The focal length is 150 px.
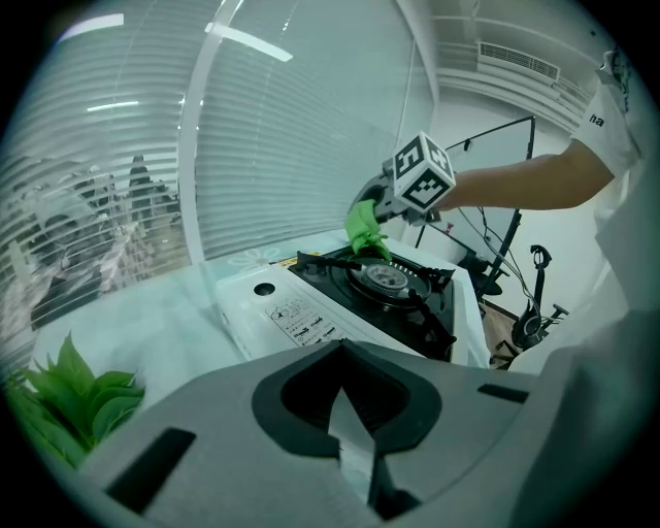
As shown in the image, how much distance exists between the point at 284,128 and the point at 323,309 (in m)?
0.486

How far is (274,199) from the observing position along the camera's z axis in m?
0.439

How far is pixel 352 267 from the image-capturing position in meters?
0.217

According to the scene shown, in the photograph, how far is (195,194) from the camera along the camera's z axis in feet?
0.801

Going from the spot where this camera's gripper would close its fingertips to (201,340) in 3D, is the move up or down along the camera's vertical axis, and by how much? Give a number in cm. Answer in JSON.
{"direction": "down", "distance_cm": 4.9}

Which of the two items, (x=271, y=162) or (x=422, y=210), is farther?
(x=271, y=162)

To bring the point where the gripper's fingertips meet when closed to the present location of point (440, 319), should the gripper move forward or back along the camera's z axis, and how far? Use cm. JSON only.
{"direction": "forward", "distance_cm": 4.7}

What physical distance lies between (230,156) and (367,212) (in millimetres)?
349

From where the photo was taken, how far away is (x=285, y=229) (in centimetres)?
51.9

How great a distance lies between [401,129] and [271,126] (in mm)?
998

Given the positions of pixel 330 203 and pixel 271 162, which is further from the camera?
pixel 330 203

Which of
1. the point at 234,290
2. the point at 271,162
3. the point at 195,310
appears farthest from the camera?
the point at 271,162

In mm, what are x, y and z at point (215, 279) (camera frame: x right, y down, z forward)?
(-241, 33, 269)

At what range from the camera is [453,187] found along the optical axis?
0.556 ft

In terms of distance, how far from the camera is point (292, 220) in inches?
20.69

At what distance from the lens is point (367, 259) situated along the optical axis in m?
0.276

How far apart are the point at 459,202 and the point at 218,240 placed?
53.3 centimetres

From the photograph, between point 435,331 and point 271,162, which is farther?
point 271,162

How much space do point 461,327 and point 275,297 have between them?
0.215 metres

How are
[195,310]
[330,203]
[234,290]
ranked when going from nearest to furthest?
1. [234,290]
2. [195,310]
3. [330,203]

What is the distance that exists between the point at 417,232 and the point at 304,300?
2109 millimetres

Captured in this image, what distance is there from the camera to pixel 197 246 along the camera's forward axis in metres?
0.289

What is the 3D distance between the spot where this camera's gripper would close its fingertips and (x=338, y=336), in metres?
0.014

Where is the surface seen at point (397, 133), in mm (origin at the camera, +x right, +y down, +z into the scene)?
(419, -867, 816)

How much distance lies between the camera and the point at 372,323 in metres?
0.142

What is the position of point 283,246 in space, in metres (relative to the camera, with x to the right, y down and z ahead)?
(-0.155, -0.050, 0.456)

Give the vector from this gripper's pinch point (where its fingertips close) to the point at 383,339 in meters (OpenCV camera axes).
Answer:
(0.034, 0.013, 0.015)
